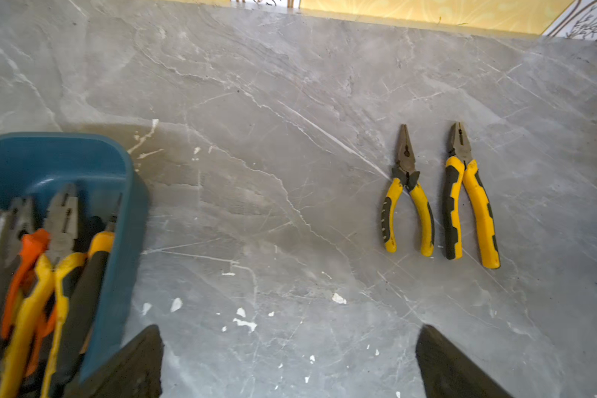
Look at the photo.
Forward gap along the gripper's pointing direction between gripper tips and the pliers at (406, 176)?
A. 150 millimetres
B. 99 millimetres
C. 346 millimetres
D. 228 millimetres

D. 228 millimetres

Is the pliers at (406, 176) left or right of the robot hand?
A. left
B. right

B. right

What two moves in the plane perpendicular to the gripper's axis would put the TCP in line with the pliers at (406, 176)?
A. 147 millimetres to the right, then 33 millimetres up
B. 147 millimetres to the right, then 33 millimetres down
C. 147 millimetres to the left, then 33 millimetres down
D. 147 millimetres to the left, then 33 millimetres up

B. 147 millimetres to the right, then 33 millimetres down

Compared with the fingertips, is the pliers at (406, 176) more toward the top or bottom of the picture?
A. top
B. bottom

A. top

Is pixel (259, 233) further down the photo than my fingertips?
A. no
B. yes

A. no

